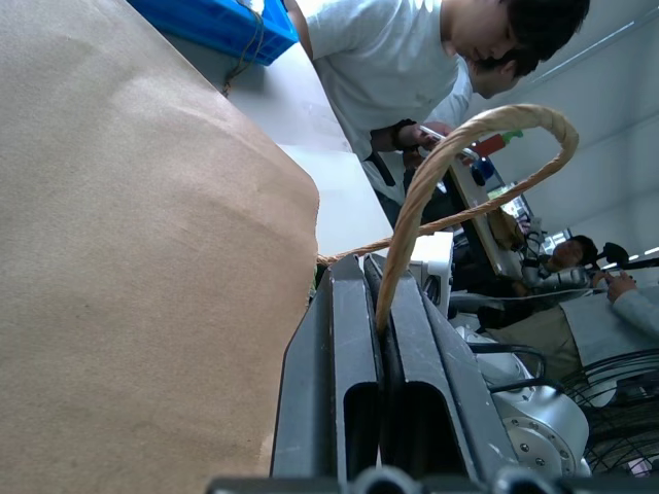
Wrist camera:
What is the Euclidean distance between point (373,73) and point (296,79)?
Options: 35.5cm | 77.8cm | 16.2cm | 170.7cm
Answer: 35.5cm
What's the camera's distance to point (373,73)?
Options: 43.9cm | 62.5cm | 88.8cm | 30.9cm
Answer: 88.8cm
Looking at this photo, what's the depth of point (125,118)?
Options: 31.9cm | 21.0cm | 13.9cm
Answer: 21.0cm
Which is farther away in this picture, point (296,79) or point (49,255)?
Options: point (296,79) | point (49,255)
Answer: point (296,79)
